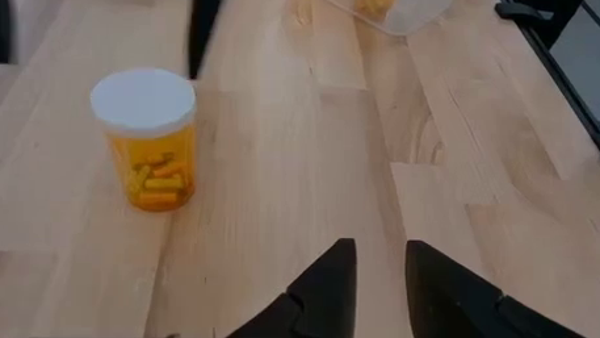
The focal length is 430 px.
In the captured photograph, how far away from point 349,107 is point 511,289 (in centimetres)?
17.4

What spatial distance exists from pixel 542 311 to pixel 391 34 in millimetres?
286

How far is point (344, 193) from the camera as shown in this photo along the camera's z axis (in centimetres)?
27.0

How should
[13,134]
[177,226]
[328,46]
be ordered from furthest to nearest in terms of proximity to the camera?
[328,46] > [13,134] > [177,226]

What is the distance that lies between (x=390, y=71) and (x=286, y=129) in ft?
0.41

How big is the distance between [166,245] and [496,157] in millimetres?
244

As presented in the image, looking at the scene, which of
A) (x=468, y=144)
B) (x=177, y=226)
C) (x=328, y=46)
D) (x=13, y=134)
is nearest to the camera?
(x=177, y=226)

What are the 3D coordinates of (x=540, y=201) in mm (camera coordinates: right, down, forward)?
(175, 24, 290)

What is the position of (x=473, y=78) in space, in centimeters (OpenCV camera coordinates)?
(16.2, -8.4, 38.4)

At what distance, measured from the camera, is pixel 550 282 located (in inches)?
9.64

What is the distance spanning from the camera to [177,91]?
216 mm

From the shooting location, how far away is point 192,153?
23.9cm

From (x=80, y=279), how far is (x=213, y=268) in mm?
61

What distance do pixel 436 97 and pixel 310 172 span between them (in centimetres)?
14.7

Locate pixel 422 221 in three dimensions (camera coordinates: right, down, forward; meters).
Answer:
(0.078, 0.033, 0.263)

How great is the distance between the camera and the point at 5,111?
10.97 inches

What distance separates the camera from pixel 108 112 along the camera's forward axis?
0.653ft

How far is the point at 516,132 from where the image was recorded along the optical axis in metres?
0.34

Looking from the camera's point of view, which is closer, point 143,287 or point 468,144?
point 143,287

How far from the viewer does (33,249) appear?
221mm

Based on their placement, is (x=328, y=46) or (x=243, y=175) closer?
(x=243, y=175)

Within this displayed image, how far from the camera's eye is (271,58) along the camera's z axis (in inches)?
14.02

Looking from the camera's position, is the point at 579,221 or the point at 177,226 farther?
the point at 579,221
